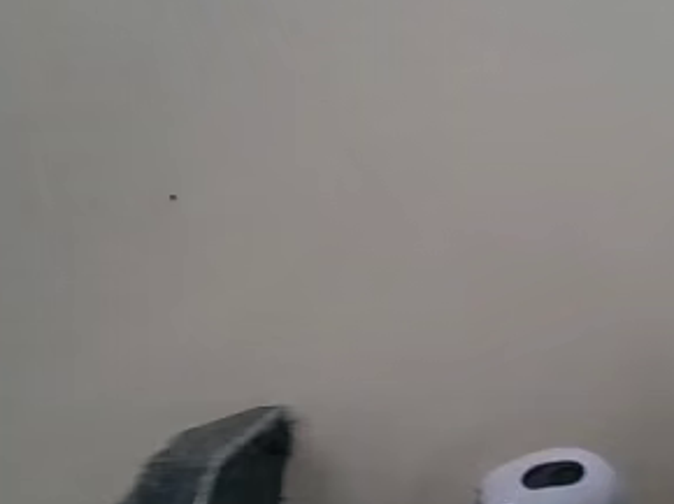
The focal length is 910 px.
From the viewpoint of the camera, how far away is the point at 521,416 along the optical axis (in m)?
0.108

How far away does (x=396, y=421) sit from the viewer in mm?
108

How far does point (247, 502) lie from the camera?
8.2 centimetres

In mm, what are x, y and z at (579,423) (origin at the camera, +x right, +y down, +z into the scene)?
(30, 21, 108)

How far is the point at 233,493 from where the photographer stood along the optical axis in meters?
0.079

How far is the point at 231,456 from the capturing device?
0.263ft

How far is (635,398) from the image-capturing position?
0.110 m

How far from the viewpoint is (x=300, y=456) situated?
0.106 m

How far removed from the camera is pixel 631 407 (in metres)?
0.109

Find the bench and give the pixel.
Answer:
(419, 63)

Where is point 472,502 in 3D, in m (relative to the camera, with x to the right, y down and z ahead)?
(0.016, 0.029, 0.103)
